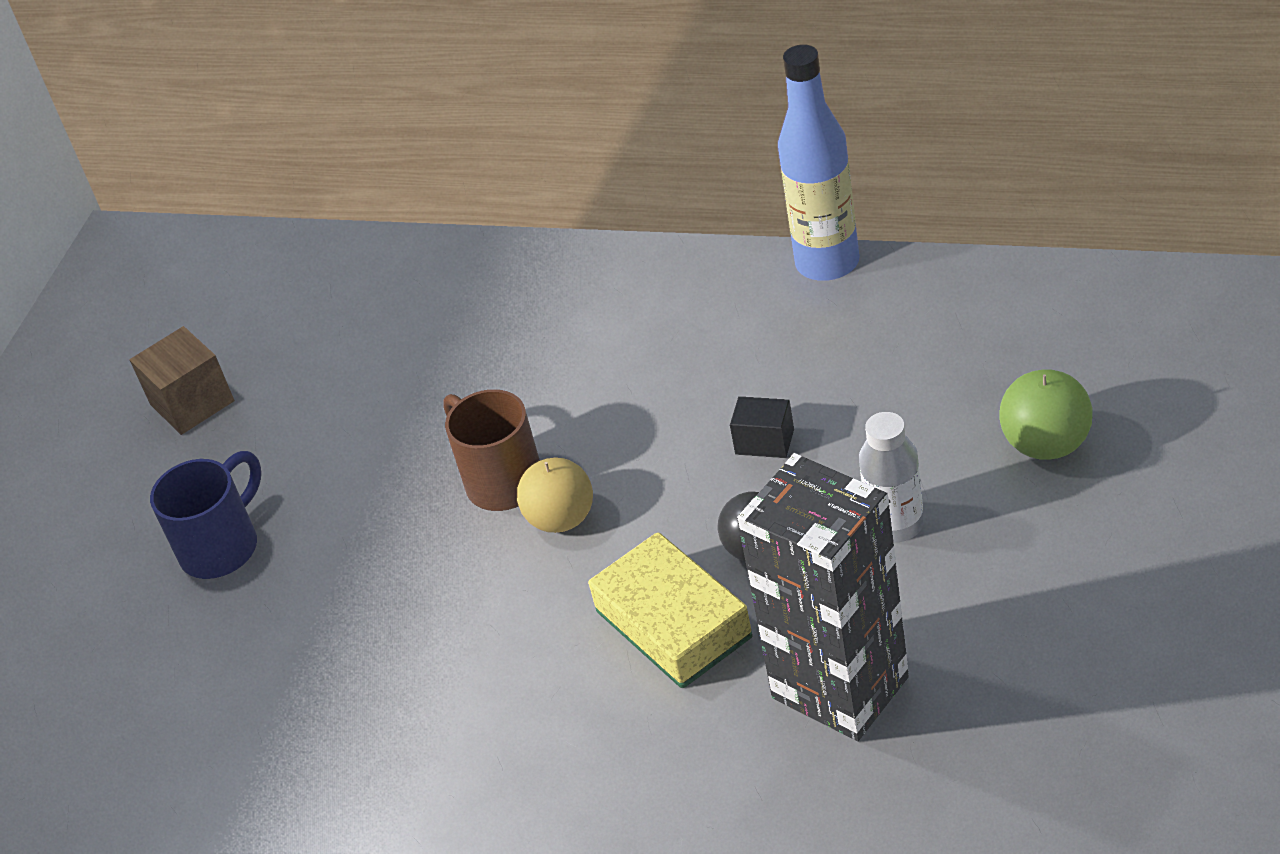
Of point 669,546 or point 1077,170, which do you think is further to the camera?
point 1077,170

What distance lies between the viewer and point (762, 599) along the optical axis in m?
1.51

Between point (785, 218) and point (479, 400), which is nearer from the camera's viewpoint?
point (479, 400)

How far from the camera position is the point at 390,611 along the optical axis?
172.9 centimetres

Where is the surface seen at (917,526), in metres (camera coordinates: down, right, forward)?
(0.080, 0.223, 1.690)

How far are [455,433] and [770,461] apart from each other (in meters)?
0.27

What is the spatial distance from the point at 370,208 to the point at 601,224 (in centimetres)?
41.7

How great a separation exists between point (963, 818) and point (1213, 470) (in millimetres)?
386

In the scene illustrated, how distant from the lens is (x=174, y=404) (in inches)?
74.71

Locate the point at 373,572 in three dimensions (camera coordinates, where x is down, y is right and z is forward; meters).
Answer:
(0.122, -0.224, 1.762)

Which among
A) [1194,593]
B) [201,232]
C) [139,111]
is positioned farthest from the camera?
[139,111]

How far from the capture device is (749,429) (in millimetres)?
1761

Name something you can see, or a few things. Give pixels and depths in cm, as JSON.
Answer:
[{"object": "block", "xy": [182, 380], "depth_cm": 189.0}]

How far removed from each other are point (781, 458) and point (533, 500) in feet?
0.71

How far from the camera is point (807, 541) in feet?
4.69

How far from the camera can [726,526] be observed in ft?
5.49

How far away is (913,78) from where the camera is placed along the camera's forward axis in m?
3.57

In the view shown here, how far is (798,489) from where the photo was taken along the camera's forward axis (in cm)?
146.5
